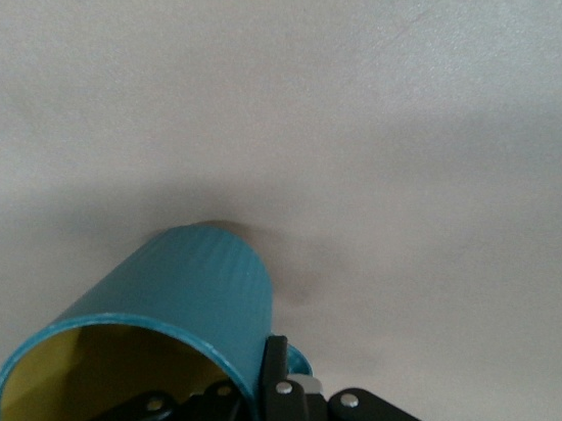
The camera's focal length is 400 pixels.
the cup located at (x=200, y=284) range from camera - 5.4 in
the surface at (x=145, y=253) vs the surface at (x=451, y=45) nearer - The surface at (x=145, y=253)
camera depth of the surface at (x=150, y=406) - 4.2 in
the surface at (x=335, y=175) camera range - 7.9 in
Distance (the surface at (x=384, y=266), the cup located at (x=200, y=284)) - 4.4 in
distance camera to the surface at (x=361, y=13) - 7.2 in
